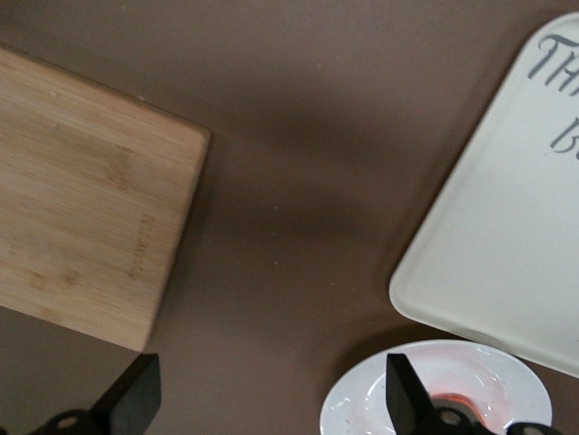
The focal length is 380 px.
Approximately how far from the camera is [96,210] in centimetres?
32.4

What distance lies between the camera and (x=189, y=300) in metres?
0.373

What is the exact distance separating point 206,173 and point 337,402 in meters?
0.260

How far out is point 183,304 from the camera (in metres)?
0.375

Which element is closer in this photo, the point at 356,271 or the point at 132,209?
the point at 132,209

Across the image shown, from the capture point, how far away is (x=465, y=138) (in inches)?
11.48

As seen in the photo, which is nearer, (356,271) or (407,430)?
(407,430)

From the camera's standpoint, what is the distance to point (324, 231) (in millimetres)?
333

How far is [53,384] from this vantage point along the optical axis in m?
0.434

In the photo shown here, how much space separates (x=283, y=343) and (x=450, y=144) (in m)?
0.244

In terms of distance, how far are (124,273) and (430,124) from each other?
0.953 ft

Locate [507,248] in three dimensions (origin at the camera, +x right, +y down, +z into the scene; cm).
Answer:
(18.7, 2.6, 32.2)

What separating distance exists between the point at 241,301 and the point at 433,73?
25.7 cm

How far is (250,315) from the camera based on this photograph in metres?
0.375

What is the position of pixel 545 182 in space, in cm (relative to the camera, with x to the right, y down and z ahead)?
(20.4, -2.8, 29.8)

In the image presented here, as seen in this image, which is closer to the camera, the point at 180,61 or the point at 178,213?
the point at 180,61

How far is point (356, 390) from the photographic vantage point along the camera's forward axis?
388 millimetres

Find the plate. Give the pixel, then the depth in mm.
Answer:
(359, 409), 404 mm
